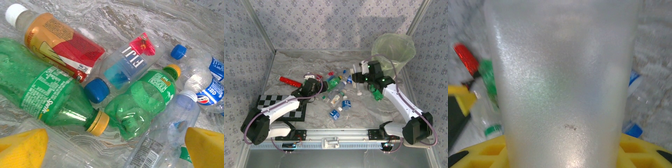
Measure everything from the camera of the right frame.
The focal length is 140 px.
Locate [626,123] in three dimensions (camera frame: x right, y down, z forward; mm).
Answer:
(121, 71, 248)

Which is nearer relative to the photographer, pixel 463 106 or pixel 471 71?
pixel 463 106

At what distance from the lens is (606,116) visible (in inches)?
2.43

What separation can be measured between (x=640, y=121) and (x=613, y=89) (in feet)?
0.81

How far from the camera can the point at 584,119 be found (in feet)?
0.20

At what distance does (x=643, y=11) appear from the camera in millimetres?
350

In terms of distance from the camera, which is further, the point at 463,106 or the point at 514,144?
the point at 463,106

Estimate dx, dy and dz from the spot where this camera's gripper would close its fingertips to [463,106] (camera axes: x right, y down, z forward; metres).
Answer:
(-0.152, -0.001, 0.117)

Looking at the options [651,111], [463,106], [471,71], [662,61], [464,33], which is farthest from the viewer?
[464,33]

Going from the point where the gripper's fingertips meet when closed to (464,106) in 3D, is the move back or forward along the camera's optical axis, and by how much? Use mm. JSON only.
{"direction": "forward", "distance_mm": 118}

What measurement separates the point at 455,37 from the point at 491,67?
0.42 meters

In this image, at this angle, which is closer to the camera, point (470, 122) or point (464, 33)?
point (470, 122)

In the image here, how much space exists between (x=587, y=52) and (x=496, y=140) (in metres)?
0.07

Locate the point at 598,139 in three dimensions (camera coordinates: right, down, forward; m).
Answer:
(0.017, 0.025, 0.062)

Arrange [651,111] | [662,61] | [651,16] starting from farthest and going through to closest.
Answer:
[651,16]
[662,61]
[651,111]

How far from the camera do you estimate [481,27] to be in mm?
576

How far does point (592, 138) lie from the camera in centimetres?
6.1

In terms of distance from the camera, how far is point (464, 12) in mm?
647

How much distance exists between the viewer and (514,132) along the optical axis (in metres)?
0.06

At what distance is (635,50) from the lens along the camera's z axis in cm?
31.8

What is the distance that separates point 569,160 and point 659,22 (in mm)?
396

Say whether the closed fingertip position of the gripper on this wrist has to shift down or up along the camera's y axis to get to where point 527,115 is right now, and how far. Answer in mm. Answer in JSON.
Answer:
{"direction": "up", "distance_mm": 22}

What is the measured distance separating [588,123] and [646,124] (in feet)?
0.83

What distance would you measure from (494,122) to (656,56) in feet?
1.41

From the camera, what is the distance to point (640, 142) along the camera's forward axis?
69mm

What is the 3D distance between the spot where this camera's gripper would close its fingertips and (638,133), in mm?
191

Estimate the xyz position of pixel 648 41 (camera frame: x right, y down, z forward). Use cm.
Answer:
(20.5, -10.1, 31.6)
